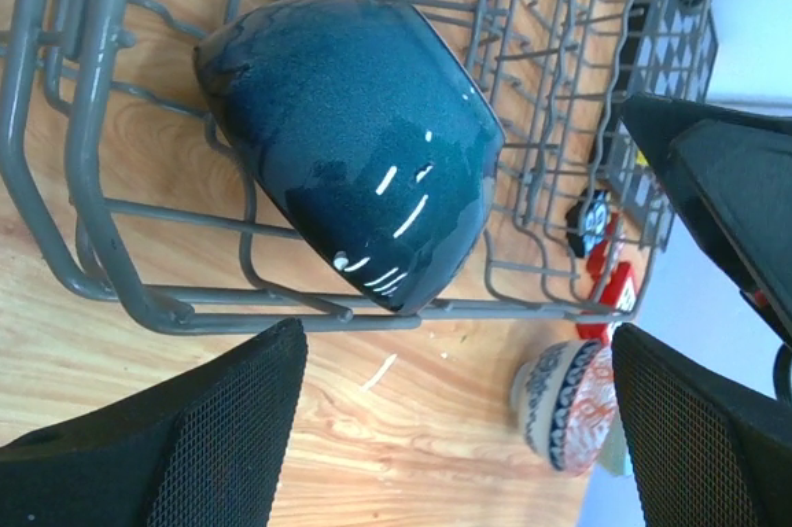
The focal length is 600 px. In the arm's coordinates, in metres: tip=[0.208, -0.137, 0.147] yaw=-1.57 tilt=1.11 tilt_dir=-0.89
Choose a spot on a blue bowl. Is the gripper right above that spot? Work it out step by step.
Blue bowl: at (347, 104)
Spot straight below the gripper: (142, 249)
Offset right in the picture ≈ 0.012 m
Offset up in the picture ≈ 0.055 m
Picture right, in the arm's axes = (cos(yaw), sin(yaw)) = (cos(-1.57), sin(-1.57)) = (0.001, -1.000)
Picture up, in the arm's axes = (-sin(yaw), cos(yaw)) = (1.000, 0.001)
Move = offset right × picture right + offset up × picture up = 0.012 × (0.001, -1.000) + 0.055 × (1.000, 0.001) = (0.055, -0.012) m
Target = tip + move = (0.208, -0.137) + (0.055, -0.012) = (0.263, -0.149) m
Length of the move = √(0.055² + (-0.012)²) = 0.056 m
Lined up (within 0.02 m)? 0.056 ≥ 0.02, so no
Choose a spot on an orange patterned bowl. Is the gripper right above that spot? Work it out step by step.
Orange patterned bowl: at (562, 384)
Spot straight below the gripper: (142, 249)
Offset right in the picture ≈ 0.294 m
Offset up in the picture ≈ -0.167 m
Picture right, in the arm's axes = (cos(yaw), sin(yaw)) = (cos(-1.57), sin(-1.57)) = (0.001, -1.000)
Picture up, in the arm's axes = (-sin(yaw), cos(yaw)) = (1.000, 0.001)
Move = offset right × picture right + offset up × picture up = 0.294 × (0.001, -1.000) + (-0.167) × (1.000, 0.001) = (-0.167, -0.294) m
Target = tip + move = (0.208, -0.137) + (-0.167, -0.294) = (0.041, -0.431) m
Length of the move = √((-0.167)² + (-0.294)²) = 0.338 m
Lined up (within 0.02 m)? 0.338 ≥ 0.02, so no
